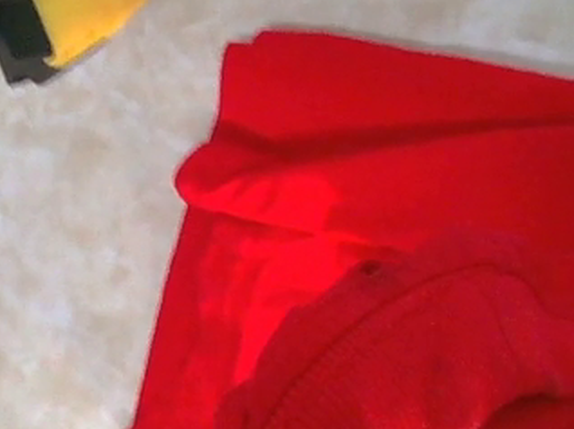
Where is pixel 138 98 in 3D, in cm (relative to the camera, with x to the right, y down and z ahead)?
(-7.6, -5.9, 35.7)

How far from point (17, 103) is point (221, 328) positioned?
0.19 m

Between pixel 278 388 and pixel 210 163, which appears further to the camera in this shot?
pixel 210 163

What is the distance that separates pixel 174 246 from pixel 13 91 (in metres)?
0.15

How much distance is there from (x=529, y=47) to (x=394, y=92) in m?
0.05

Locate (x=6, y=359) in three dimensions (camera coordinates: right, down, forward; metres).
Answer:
(-0.156, 0.081, 0.381)

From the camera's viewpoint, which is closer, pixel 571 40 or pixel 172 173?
pixel 571 40

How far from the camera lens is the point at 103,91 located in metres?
0.37

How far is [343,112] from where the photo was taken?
29.8cm

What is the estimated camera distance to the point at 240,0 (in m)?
0.34

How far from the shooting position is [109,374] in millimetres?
347

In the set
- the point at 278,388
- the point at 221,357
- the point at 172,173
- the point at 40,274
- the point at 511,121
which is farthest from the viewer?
the point at 40,274

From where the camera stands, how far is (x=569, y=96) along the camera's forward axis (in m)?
0.26

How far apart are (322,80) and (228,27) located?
0.202 ft

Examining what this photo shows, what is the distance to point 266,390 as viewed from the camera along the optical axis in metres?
0.08

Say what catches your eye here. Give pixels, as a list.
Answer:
- t-shirt [477, 339]

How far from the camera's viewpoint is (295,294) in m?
0.29

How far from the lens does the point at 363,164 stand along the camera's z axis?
0.933 ft
